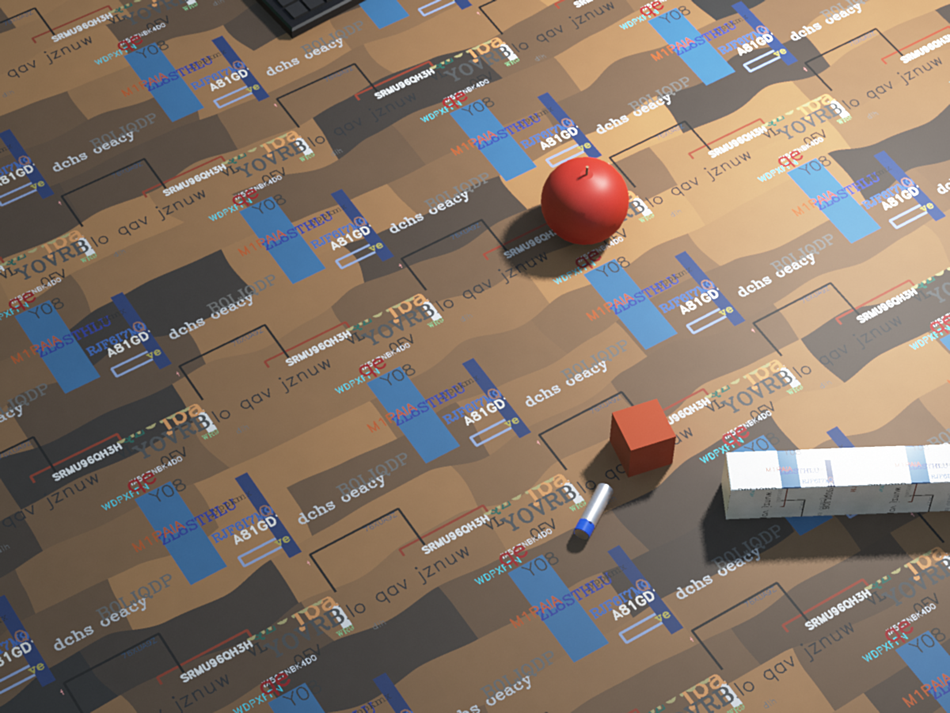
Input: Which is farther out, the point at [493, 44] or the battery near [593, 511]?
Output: the point at [493, 44]
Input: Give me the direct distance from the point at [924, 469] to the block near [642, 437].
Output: 0.23 meters
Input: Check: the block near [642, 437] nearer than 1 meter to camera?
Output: no
